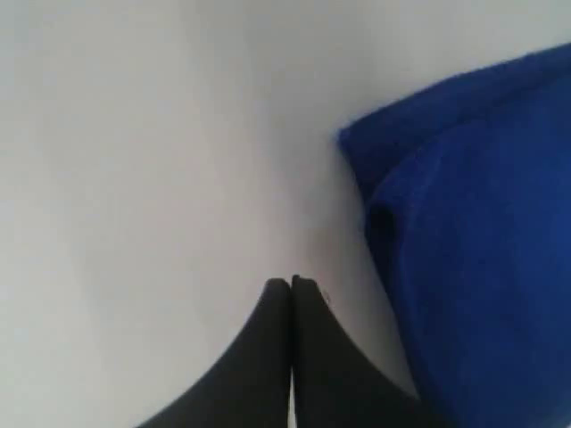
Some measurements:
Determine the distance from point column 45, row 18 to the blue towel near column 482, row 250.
21.2 centimeters or so.

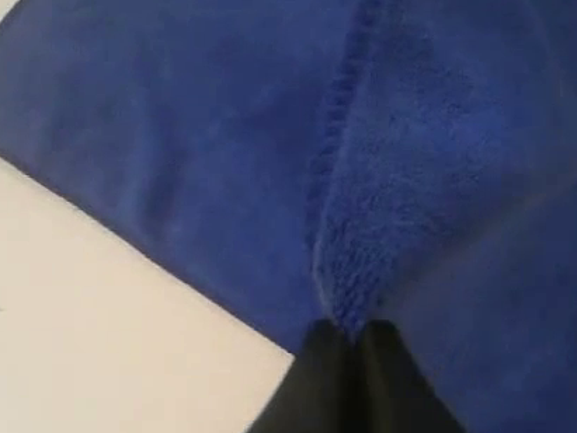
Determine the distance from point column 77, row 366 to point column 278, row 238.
11.9 centimeters or so.

